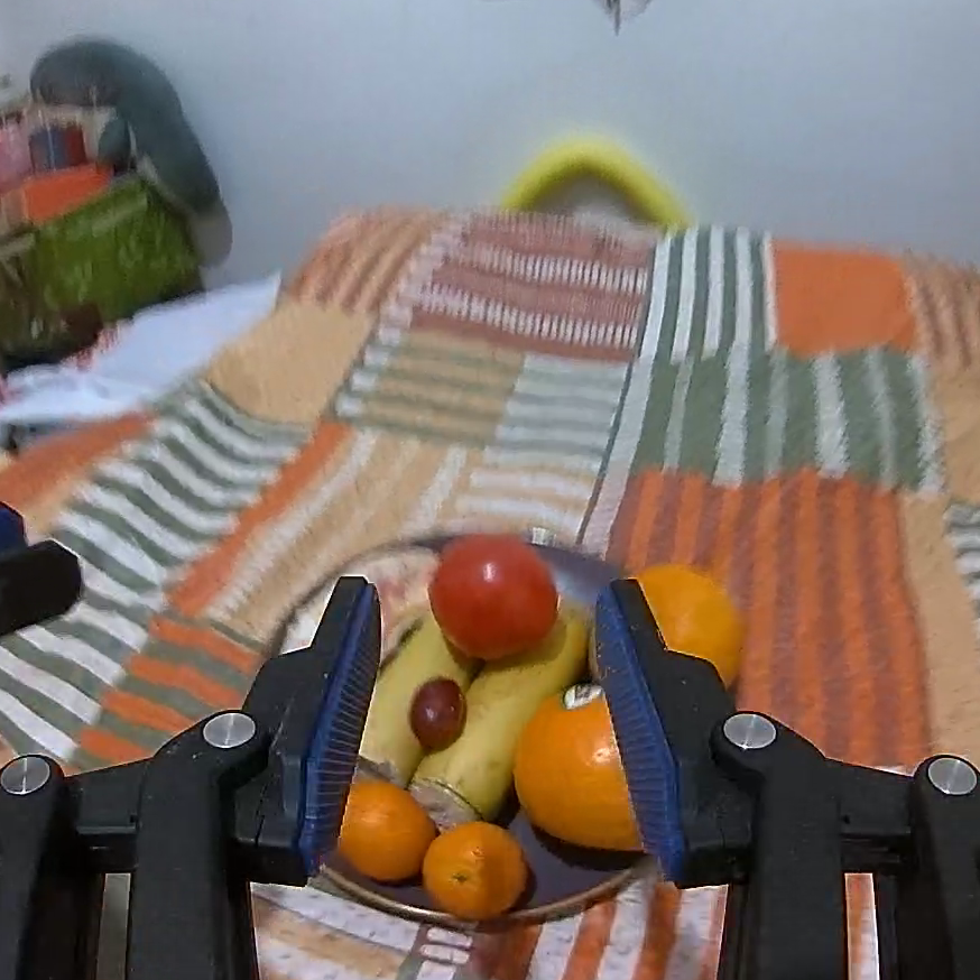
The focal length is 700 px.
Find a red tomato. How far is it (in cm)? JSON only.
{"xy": [492, 592], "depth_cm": 24.7}
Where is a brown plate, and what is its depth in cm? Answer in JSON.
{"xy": [567, 881], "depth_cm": 20.4}
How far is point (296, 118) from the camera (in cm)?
136.7
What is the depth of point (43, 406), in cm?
66.0
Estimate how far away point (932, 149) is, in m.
0.99
